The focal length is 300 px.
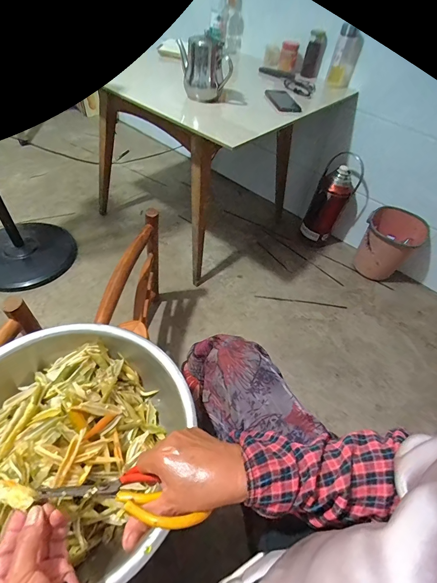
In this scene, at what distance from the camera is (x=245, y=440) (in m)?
0.333

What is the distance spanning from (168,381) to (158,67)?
1367 mm

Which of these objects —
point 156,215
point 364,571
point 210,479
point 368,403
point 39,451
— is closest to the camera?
point 364,571

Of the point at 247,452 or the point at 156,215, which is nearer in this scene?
the point at 247,452

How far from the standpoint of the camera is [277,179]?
1.441 metres

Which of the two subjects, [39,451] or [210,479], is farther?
[39,451]

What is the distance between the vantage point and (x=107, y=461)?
420mm

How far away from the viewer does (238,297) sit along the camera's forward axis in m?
1.226

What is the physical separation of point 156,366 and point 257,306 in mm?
722

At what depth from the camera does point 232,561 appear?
691 mm

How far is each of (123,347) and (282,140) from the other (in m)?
1.123

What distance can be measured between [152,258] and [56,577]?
769 mm

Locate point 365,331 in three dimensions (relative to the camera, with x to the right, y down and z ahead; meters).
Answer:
(0.597, 0.161, 1.217)

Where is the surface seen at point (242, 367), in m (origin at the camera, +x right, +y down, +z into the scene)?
(0.038, 0.120, 0.474)

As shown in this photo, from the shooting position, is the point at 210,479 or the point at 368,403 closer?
the point at 210,479

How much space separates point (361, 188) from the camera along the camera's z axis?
4.399 feet

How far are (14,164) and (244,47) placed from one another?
148.2 cm

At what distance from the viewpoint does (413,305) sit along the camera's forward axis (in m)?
1.350

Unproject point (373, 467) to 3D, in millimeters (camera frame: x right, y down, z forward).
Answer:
(172, 195, 332)

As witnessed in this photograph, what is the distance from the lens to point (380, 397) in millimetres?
1027

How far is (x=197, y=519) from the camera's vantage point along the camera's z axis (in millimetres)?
297

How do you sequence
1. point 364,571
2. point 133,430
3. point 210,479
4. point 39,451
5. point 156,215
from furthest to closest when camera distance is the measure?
point 156,215, point 133,430, point 39,451, point 210,479, point 364,571

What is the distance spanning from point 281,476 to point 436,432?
39.07 inches
